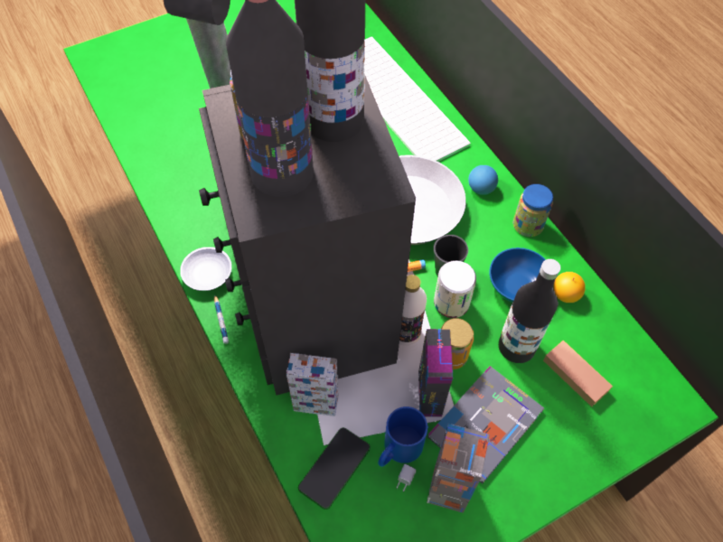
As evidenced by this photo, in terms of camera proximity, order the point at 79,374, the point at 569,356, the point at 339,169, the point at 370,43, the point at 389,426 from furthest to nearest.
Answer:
the point at 370,43 > the point at 569,356 > the point at 389,426 > the point at 79,374 > the point at 339,169

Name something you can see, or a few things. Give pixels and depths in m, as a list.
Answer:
- pencil (220, 321): 1.488 m
- box (458, 468): 1.122 m

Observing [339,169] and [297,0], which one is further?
[339,169]

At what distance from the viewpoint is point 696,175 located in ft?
8.301

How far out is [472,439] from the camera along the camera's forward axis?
1147 millimetres

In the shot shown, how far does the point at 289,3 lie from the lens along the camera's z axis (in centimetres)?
201.9

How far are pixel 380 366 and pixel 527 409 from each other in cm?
29.1

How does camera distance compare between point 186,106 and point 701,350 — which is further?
point 186,106

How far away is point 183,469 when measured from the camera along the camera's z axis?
1981 millimetres

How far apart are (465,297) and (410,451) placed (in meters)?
0.326

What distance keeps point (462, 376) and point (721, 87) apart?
1.969 m

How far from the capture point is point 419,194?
1667 millimetres

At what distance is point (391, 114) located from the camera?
70.12 inches

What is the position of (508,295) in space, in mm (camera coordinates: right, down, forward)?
(306, 52, 1529)

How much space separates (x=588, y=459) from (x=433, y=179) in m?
0.697

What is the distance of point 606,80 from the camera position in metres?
2.768

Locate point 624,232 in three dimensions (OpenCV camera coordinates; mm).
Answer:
(524, -76, 1458)

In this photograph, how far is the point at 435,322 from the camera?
1502 mm
